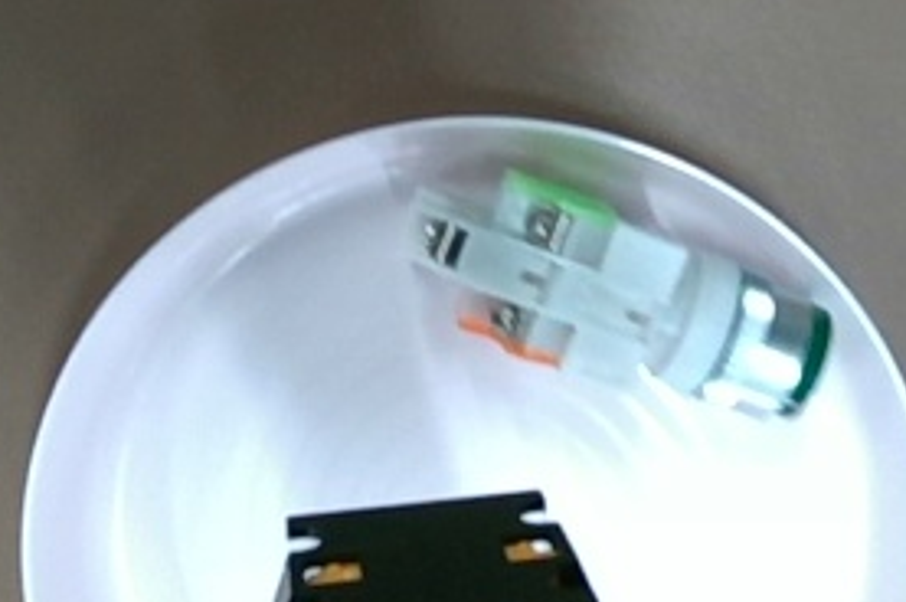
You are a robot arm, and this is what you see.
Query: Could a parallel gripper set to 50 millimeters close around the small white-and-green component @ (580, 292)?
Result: Yes
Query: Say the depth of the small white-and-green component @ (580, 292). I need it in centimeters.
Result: 22.3
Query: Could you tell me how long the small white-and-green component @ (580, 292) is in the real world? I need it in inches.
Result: 3.1
